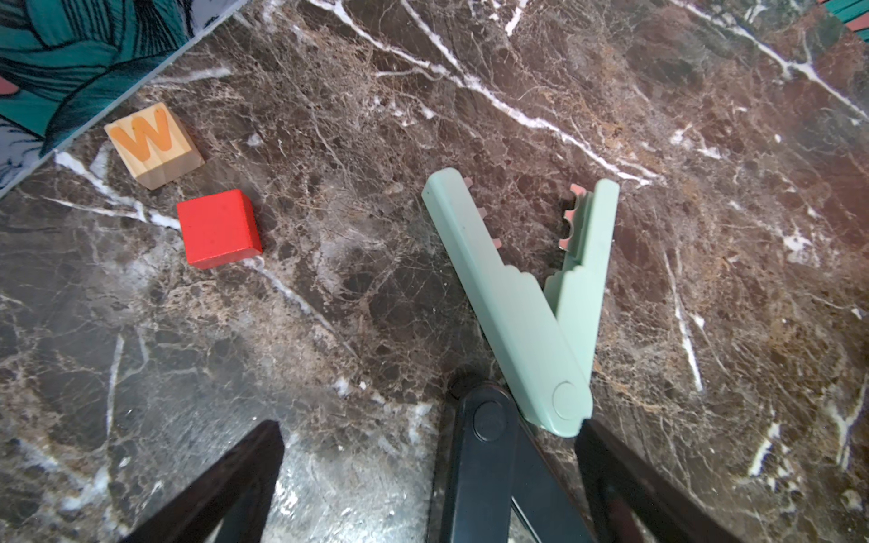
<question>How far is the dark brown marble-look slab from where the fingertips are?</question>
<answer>92 millimeters.</answer>
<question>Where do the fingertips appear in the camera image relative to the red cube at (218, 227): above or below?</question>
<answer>Below.</answer>
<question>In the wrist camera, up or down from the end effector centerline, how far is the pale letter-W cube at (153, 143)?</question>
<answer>69 millimeters up.</answer>
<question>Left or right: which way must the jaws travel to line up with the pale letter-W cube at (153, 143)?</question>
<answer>Left.</answer>
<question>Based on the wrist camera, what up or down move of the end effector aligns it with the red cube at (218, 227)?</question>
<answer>35 millimeters up.</answer>
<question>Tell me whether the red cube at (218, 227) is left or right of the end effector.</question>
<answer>Left.</answer>
